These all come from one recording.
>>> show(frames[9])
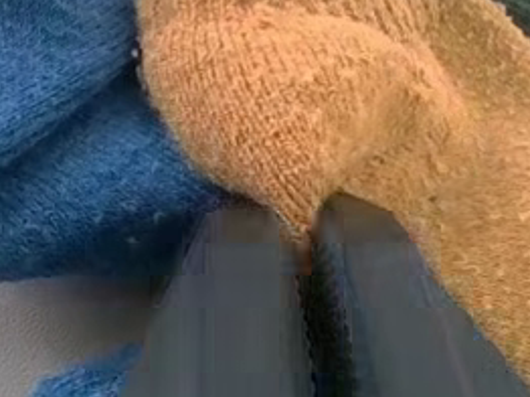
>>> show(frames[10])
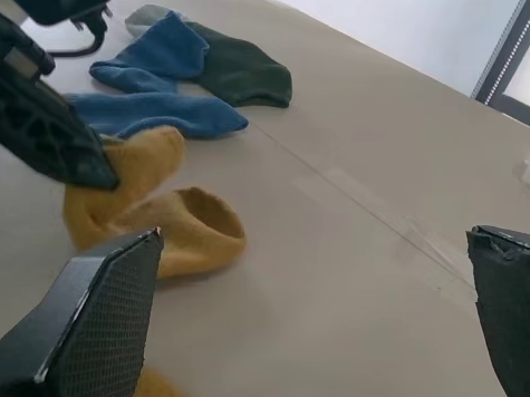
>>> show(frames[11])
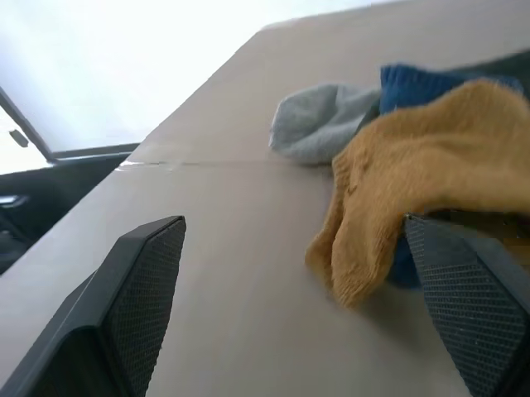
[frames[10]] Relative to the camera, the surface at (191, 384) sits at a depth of 20 centimetres.
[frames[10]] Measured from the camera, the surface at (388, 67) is 71 centimetres away.
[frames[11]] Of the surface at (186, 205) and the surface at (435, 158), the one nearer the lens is the surface at (435, 158).
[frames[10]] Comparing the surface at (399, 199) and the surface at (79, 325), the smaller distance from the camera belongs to the surface at (79, 325).
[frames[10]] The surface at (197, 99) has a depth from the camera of 39 centimetres.
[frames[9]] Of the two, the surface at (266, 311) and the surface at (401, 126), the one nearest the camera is the surface at (266, 311).
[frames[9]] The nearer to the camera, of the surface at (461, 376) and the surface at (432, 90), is the surface at (461, 376).
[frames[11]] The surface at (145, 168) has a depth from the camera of 33 centimetres.
